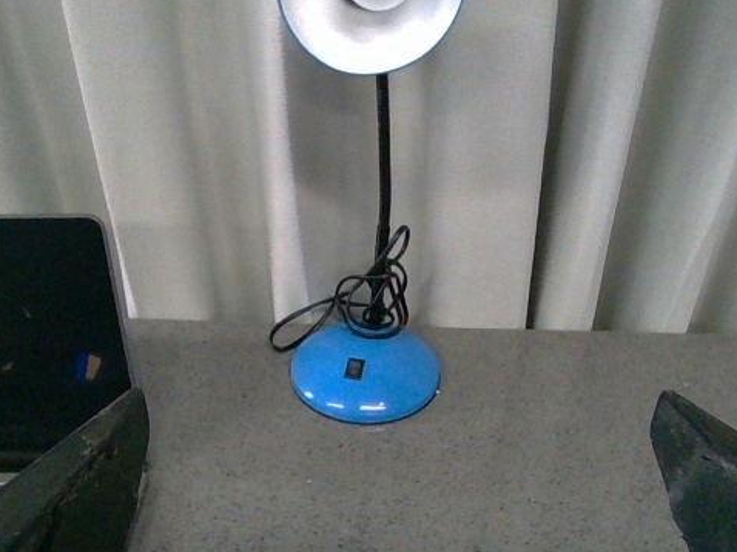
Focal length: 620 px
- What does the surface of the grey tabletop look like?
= It has a fine, speckled texture.
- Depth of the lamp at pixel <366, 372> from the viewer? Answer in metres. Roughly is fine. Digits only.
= 0.54
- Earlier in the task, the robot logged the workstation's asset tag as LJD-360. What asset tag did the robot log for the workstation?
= The logged asset tag was LJD-360.
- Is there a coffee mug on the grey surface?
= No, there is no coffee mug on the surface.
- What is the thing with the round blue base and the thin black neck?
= It is a desk lamp.
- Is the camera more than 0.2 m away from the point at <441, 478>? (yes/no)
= Yes.
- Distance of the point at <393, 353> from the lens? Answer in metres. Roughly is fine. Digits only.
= 0.56
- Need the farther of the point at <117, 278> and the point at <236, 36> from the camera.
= point at <236, 36>
